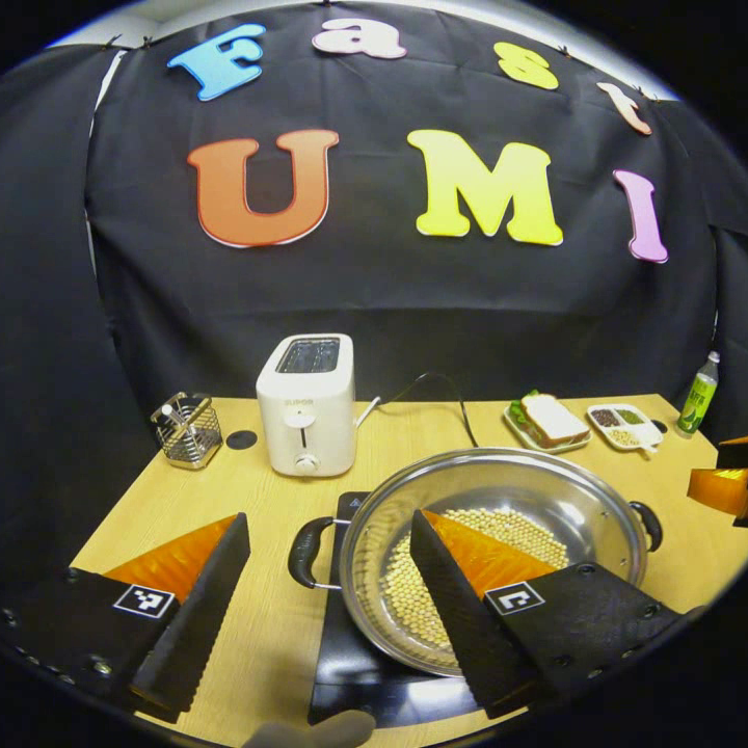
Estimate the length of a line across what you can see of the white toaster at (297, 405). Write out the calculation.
Real span ≈ 11.2 cm
Edge pixels: (260, 406), (352, 404)
Span in pixels = √((352 - 260)² + (406 - 404)²) = 92 px
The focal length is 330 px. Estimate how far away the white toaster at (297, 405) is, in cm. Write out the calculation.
Depth = focal length × real span / span in pixels = 330 × 11.2 / 92 = 40.2 cm
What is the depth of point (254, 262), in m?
0.589
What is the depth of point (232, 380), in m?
0.704
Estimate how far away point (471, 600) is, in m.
0.070
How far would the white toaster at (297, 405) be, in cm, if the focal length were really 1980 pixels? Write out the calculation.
Depth = focal length × real span / span in pixels = 1980 × 11.2 / 92 = 241.0 cm
